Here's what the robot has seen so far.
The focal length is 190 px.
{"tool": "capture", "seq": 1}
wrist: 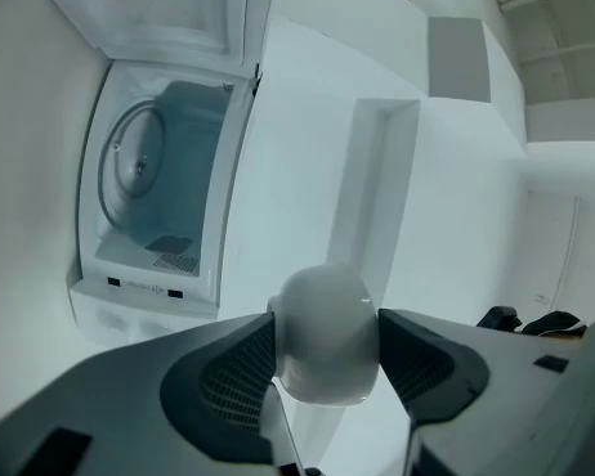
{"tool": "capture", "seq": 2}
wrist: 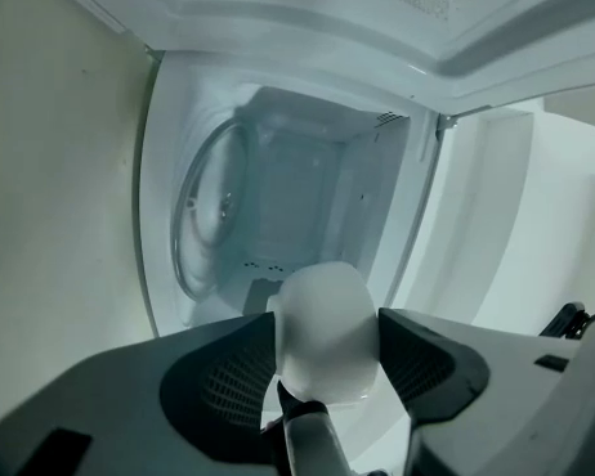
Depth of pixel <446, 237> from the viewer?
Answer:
around 48.8cm
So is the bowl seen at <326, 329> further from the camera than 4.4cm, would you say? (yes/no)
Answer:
yes
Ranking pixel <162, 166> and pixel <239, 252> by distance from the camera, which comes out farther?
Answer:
pixel <239, 252>
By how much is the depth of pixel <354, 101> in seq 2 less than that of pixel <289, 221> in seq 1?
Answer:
46.8cm
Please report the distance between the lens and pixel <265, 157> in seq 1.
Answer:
around 52.1cm
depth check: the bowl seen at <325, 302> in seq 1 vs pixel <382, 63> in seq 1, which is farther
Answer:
pixel <382, 63> in seq 1
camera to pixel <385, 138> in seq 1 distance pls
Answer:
around 59.4cm
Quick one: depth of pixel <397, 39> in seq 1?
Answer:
around 33.6cm
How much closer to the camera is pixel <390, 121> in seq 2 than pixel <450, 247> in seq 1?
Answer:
48.9cm
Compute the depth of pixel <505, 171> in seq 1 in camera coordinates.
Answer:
around 68.0cm
